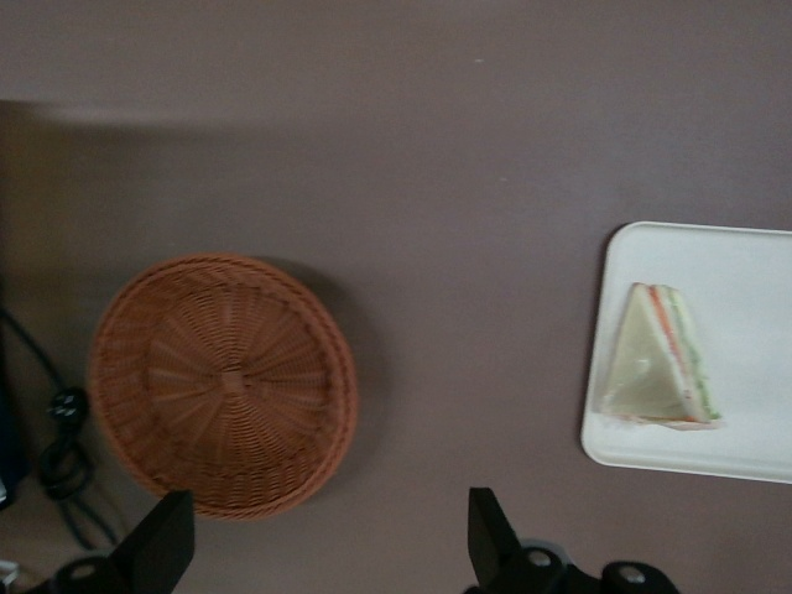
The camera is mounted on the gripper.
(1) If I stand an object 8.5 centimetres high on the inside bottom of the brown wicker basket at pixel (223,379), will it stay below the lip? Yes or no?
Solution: No
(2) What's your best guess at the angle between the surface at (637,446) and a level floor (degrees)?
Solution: About 1 degree
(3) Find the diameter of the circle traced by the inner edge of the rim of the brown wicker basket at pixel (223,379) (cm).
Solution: About 26.9 centimetres
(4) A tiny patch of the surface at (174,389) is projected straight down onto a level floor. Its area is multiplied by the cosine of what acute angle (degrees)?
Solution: About 3 degrees
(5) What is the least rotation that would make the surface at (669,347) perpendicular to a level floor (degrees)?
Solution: About 88 degrees
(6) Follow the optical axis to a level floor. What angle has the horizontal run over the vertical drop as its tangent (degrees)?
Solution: About 8 degrees
